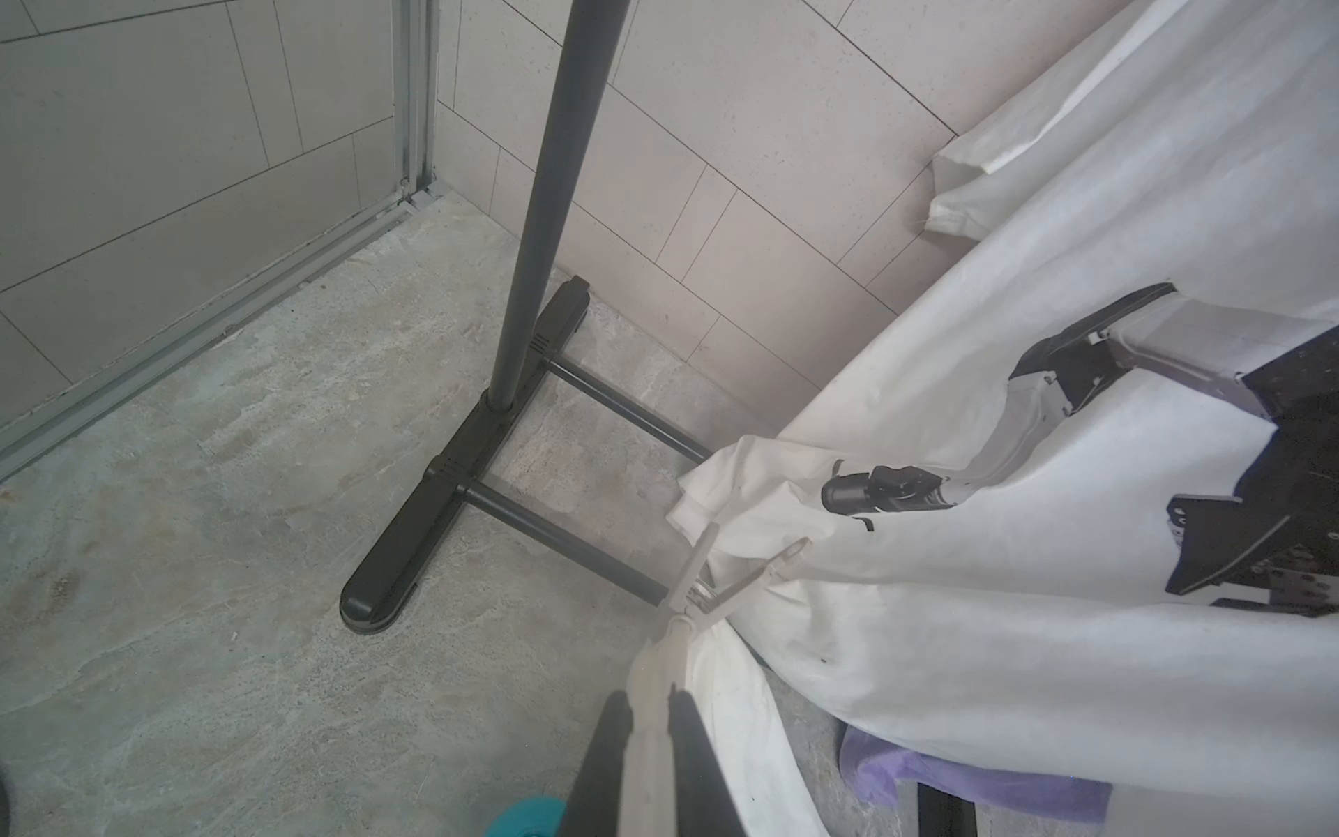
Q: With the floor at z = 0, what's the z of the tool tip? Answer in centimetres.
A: 30.7 cm
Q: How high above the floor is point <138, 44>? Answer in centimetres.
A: 16.3 cm
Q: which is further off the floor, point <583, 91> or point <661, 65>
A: Point <583, 91>
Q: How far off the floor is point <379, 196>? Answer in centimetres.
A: 0.0 cm
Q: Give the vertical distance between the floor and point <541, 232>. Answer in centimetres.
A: 21.7 cm
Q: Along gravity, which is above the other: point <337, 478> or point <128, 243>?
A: Point <128, 243>
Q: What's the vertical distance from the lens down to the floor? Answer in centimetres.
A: 40.5 cm
